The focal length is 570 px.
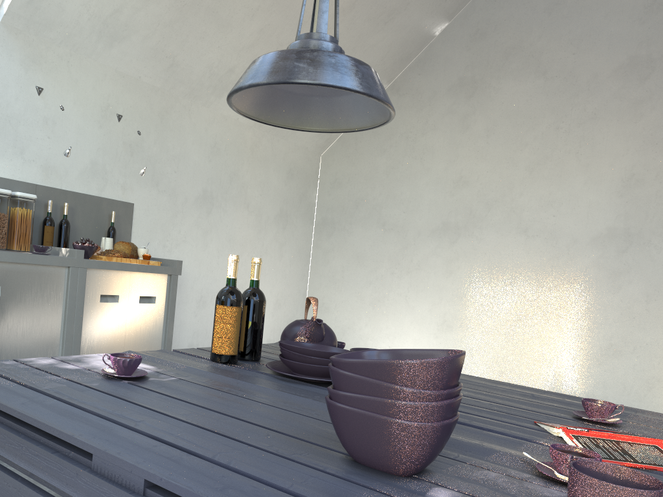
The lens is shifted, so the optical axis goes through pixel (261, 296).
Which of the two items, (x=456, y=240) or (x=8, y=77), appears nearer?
(x=8, y=77)

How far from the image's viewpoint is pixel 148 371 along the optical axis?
5.07ft

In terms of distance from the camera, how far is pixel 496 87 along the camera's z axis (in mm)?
4901

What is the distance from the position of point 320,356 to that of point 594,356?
3.71 meters

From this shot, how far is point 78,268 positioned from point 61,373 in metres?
1.88

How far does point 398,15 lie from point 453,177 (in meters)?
1.46

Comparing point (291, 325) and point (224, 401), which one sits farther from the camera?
point (291, 325)

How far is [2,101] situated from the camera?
332 centimetres

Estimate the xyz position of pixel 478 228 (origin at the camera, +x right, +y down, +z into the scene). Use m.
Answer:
(1.91, -0.60, 4.97)

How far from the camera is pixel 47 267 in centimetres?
307

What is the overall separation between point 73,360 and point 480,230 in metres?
4.23

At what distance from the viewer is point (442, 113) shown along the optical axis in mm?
5190

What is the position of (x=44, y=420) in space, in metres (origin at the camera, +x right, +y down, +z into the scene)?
(-0.39, 0.22, 1.01)

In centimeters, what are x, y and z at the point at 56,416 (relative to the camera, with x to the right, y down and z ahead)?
(-38, 22, 105)

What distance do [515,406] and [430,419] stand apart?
0.88 meters

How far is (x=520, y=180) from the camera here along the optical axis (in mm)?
4762

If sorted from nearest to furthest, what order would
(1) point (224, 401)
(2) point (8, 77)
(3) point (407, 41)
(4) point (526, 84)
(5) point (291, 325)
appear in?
(1) point (224, 401)
(5) point (291, 325)
(2) point (8, 77)
(4) point (526, 84)
(3) point (407, 41)

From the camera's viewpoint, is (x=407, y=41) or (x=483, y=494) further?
(x=407, y=41)

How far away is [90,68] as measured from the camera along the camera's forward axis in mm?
3749

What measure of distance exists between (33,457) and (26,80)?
121 inches

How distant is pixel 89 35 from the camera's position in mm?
3605

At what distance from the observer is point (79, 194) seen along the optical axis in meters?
3.78

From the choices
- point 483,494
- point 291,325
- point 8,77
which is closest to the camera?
point 483,494
